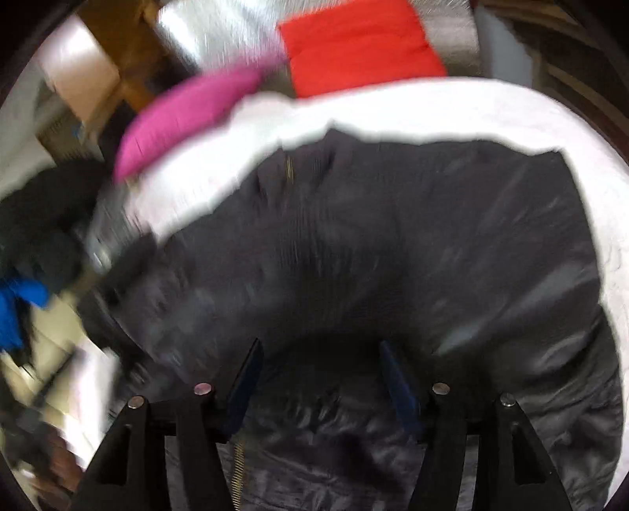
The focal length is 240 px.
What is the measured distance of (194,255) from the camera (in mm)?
237

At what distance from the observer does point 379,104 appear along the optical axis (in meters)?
0.313

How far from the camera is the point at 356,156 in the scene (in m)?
0.208

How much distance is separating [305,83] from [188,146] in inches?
12.39

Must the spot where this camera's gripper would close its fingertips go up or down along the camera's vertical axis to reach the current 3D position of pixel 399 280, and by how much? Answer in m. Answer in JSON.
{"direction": "up", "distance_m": 0.034}

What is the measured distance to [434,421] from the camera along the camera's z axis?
60mm

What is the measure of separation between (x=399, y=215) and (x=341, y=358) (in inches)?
4.02

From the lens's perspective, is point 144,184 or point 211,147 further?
point 144,184

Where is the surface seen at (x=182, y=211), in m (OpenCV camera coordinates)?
(-0.257, -0.124, 0.396)

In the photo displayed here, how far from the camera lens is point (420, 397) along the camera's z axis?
0.229ft

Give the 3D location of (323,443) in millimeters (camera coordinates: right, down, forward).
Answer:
(3, 88, 105)

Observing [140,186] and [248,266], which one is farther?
[140,186]

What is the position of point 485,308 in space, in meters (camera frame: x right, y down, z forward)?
(0.089, 0.017, 0.106)

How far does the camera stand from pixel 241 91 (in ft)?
1.387

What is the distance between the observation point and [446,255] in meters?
0.130

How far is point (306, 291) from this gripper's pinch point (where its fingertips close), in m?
0.039

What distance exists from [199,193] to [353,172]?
0.342m

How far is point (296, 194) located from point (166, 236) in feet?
0.698

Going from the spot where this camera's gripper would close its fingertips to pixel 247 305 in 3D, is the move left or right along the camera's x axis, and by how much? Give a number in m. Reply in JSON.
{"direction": "left", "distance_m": 0.051}

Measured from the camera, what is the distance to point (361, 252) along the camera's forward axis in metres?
0.155

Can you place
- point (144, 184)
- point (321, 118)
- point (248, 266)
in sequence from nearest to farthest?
1. point (248, 266)
2. point (321, 118)
3. point (144, 184)

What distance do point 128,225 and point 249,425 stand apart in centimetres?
65.8

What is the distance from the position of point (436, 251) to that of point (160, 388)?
24.8cm

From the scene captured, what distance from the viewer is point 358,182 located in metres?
0.189

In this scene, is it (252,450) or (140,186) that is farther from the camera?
(140,186)

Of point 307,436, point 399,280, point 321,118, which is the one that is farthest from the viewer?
point 321,118

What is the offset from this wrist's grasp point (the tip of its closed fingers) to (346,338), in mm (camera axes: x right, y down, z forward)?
(14, -2, 2)
